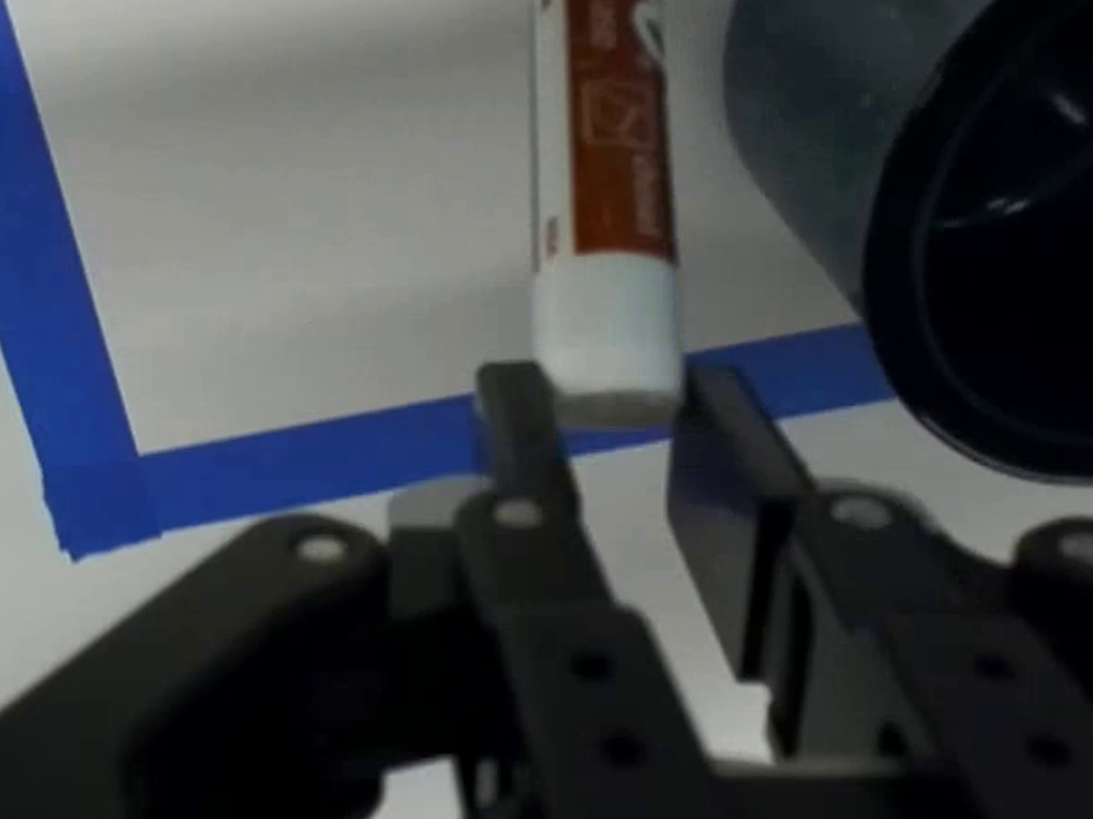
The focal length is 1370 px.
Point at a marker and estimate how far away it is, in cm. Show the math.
Pixel: (609, 41)
Edge pixels: (534, 30), (662, 29)
Apparent size = √((662 - 534)² + (30 - 29)²) = 128 px
Real size ≈ 1.7 cm
Distance from the camera = focal length × real size / apparent size = 1370 × 1.7 / 128 = 18.2 cm
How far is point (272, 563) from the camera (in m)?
0.12
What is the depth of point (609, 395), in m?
0.17
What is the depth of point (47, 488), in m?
0.33
